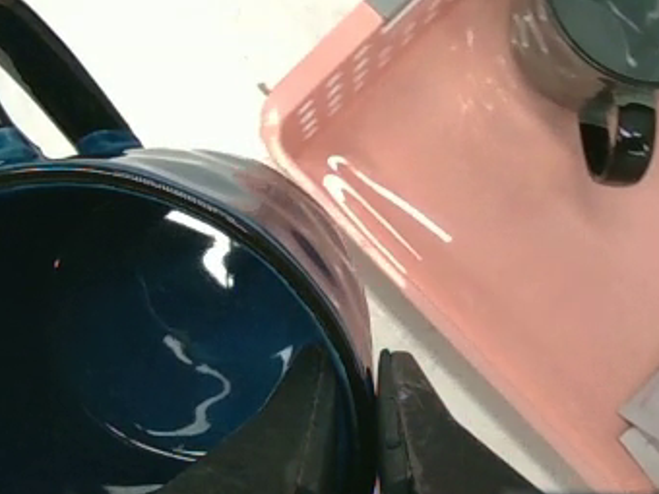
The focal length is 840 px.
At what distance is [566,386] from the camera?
38.8 cm

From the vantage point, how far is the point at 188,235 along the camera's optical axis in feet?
0.57

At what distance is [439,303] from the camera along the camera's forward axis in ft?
1.27

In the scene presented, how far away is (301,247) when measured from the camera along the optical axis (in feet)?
0.43

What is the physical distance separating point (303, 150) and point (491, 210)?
0.09 meters

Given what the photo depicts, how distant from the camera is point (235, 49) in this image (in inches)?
15.37

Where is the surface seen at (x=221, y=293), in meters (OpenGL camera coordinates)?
(-0.022, -0.010, -0.178)

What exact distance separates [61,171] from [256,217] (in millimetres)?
29

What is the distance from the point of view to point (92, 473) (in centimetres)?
17.4

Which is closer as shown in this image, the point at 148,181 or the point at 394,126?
the point at 148,181

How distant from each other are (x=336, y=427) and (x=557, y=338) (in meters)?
0.29

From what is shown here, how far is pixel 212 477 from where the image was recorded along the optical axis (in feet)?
0.29

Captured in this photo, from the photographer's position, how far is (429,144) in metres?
0.39

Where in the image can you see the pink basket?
[487,185]

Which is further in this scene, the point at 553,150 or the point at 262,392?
the point at 553,150

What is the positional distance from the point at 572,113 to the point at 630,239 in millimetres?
65

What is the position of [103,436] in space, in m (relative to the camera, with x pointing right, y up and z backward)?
(-0.047, -0.040, -0.179)

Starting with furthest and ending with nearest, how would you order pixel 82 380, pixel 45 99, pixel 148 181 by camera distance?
pixel 82 380 > pixel 45 99 > pixel 148 181

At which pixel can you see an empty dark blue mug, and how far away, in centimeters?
(61,361), 17.5 centimeters
